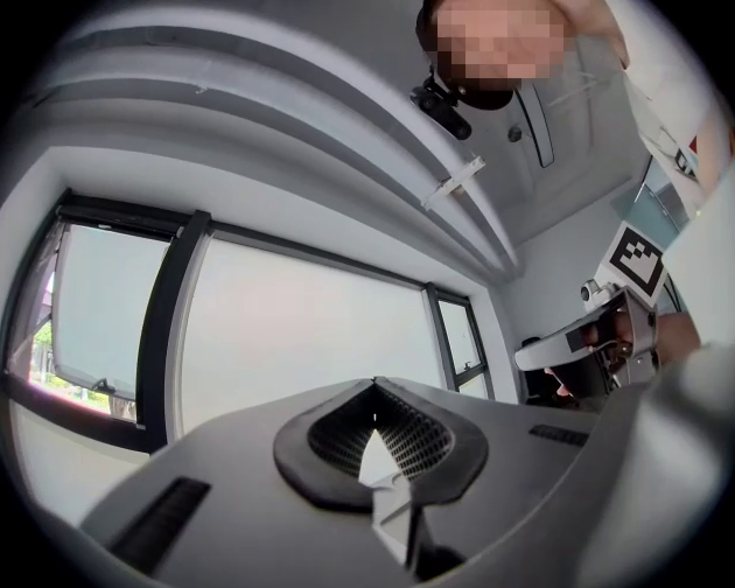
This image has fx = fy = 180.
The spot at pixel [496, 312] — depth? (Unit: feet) 6ft
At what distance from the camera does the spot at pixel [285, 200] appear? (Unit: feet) 2ft
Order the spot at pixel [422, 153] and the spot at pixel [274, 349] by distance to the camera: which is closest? the spot at pixel [274, 349]
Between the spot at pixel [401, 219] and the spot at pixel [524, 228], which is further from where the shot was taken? the spot at pixel [524, 228]
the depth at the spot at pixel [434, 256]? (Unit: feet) 4ft
